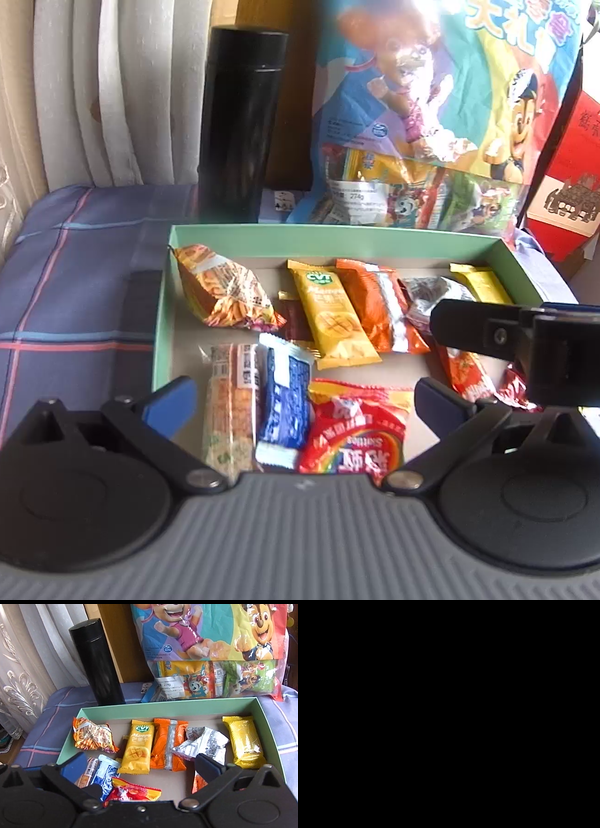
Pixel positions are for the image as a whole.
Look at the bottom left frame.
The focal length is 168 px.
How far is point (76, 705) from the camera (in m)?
0.472
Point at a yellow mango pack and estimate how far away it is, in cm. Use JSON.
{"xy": [138, 747], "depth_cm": 29.5}
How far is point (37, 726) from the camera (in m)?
0.452
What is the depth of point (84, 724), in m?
0.307
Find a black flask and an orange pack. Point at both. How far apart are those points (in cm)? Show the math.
Black flask: at (98, 664), depth ≈ 30.8 cm
Orange pack: at (168, 742), depth ≈ 28.8 cm
Offset across the image ≈ 19.6 cm
Depth offset = 30.8 − 28.8 = 2.0 cm
Distance = √(offset across the image² + depth offset²) = √(19.6² + 2.0²) = 19.7 cm
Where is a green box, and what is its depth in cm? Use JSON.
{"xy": [267, 728], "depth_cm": 22.5}
